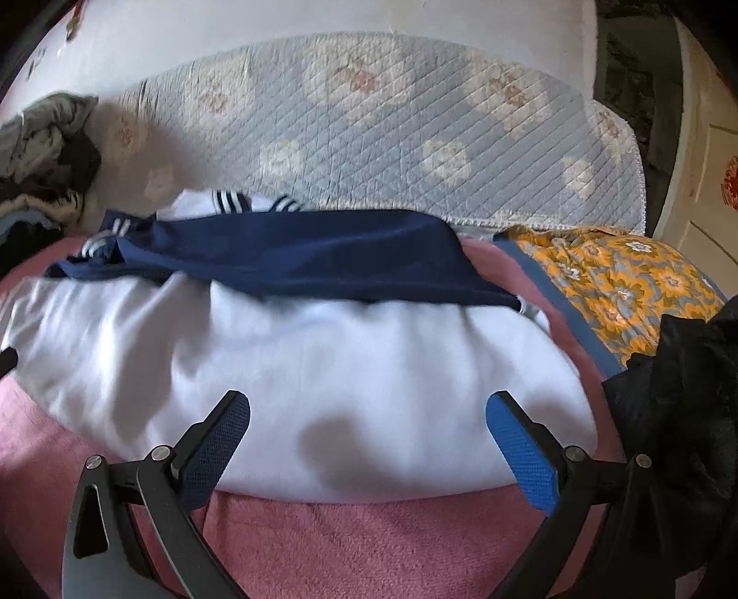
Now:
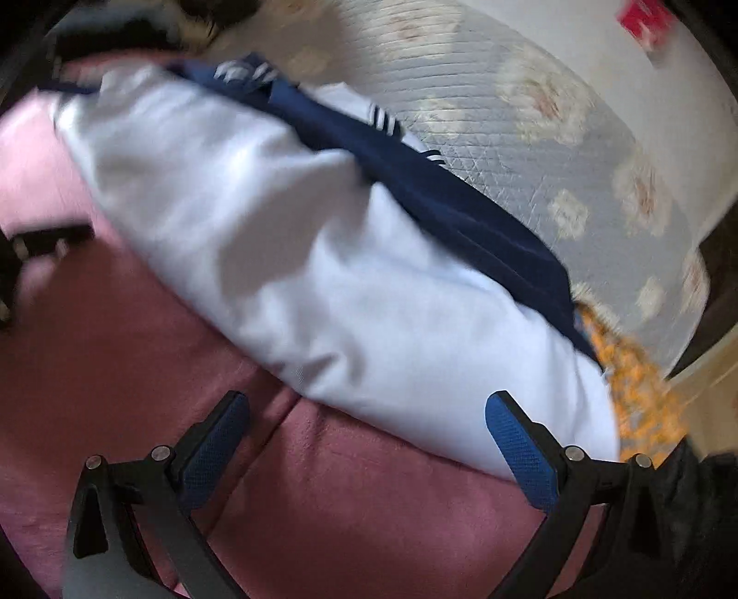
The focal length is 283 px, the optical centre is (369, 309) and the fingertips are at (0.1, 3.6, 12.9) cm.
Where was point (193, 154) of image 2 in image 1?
[85, 345]
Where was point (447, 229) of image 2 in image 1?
[275, 285]
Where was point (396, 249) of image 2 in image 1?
[240, 331]
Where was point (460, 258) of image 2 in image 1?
[304, 298]
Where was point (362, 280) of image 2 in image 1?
[204, 382]
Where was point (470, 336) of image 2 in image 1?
[304, 381]
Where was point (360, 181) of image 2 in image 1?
[199, 290]
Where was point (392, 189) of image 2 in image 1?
[222, 280]
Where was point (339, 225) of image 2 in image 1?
[184, 344]
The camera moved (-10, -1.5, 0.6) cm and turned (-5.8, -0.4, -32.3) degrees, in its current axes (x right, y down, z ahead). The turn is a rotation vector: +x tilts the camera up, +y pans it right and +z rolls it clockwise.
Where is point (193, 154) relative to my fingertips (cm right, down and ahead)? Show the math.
Match in image 1: (85, 345)
Lens distortion: too large to triangulate
Depth ≈ 13.7 cm
Right of the camera ≈ -11.4 cm
Down from the camera ≈ -10.2 cm
From the fingertips = (right, down, depth) - fingertips = (-11.4, -10.2, 13.7) - (0.1, 3.6, 12.9) = (-11.5, -13.8, 0.8) cm
Is that point where the fingertips would close? no
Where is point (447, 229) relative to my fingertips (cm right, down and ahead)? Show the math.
Match in image 1: (275, 285)
Lens distortion: small
With the camera's turn undone = (275, 285) rotated by (5.8, 0.4, 32.3) degrees = (311, 210)
Parallax in x = 311 - 447 = -136 px
Pixels from centre = 311 - 369 = -58 px
Depth = (focal length * move right - pixels from centre * move ahead) / parallax = (283 * (-10) - (-58) * 0.6) / (-136) = (-2830 - (-34.8)) / (-136) = -2795.2 / (-136) = 20.6 cm
Right of the camera ≈ 6.0 cm
Down from the camera ≈ -6.2 cm
From the fingertips = (right, down, depth) - fingertips = (6.0, -6.2, 20.6) - (0.1, 3.6, 12.9) = (5.9, -9.8, 7.7) cm
Is that point where the fingertips would close? no
